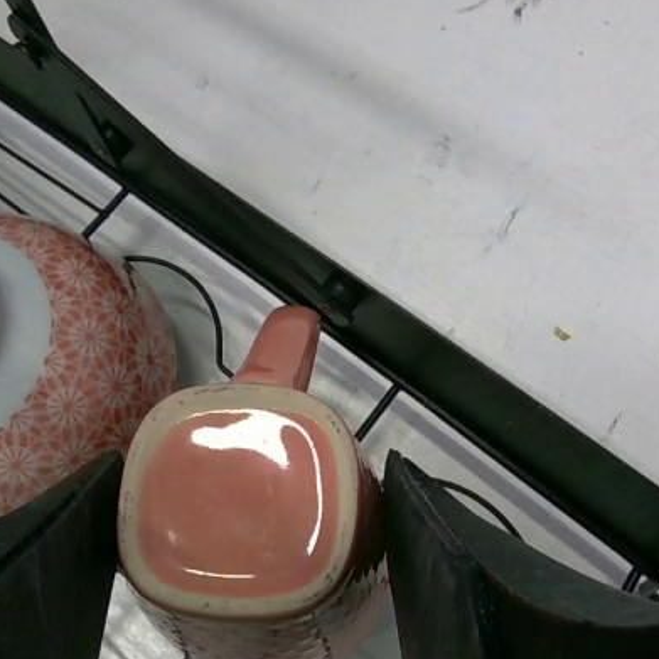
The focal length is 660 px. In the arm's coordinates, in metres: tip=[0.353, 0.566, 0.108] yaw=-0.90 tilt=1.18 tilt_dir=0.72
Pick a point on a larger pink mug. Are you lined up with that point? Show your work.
Larger pink mug: at (250, 536)
Going straight down, the gripper lands at: (252, 473)
Error right in the picture: about 0.005 m
Error up in the picture: about -0.017 m
Picture right, in the arm's axes = (cos(yaw), sin(yaw)) = (cos(-0.90), sin(-0.90)) = (0.622, -0.783)
Picture up, in the arm's axes = (-sin(yaw), cos(yaw)) = (0.783, 0.622)
Move = error right * picture right + error up * picture up = 0.005 * (0.622, -0.783) + (-0.017) * (0.783, 0.622) = (-0.010, -0.014) m
Goal = tip + move = (0.353, 0.566) + (-0.010, -0.014) = (0.343, 0.552) m
Distance to move = sqrt((-0.010)^2 + (-0.014)^2) = 0.017 m
Lined up (within 0.02 m)? 0.017 < 0.02, so yes
